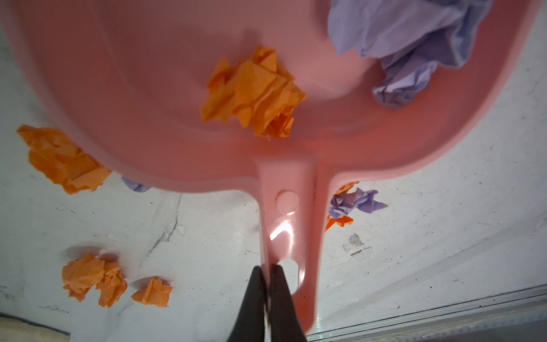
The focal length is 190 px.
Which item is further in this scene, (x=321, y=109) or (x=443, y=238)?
(x=443, y=238)

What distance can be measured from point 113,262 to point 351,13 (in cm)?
22.6

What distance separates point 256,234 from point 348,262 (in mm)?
95

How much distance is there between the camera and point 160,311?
232mm

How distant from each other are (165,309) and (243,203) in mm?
196

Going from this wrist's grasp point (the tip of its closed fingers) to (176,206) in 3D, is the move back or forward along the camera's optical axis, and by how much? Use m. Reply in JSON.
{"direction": "forward", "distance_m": 0.040}

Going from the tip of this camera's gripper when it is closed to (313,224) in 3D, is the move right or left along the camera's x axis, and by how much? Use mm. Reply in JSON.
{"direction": "right", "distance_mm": 20}

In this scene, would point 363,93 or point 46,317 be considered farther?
point 46,317

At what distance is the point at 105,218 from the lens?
13.9 cm

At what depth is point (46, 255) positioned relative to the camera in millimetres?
163

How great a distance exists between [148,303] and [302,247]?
0.182 metres

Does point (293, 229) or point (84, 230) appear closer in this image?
point (293, 229)

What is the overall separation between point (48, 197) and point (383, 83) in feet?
0.666

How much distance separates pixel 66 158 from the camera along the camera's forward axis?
3.82 inches

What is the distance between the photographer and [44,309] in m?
0.224

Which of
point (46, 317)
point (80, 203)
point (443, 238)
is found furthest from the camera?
point (46, 317)

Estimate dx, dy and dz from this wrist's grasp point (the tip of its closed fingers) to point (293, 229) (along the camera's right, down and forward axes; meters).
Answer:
(0.011, -0.026, -0.010)

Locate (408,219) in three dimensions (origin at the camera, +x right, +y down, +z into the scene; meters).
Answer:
(0.108, 0.036, 0.148)

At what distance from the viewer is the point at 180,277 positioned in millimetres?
188

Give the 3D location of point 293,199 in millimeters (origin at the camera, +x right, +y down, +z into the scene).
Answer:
(10, 12, 79)

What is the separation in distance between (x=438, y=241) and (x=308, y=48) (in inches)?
7.38

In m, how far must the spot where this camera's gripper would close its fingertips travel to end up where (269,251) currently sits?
0.019

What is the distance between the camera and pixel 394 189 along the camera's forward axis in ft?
0.427

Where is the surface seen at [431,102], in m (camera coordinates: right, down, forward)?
(0.064, -0.024, 0.075)

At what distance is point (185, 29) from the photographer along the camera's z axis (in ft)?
0.243

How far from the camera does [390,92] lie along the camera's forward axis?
0.255 ft

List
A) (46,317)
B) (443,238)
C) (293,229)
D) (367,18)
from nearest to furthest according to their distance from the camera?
1. (367,18)
2. (293,229)
3. (443,238)
4. (46,317)
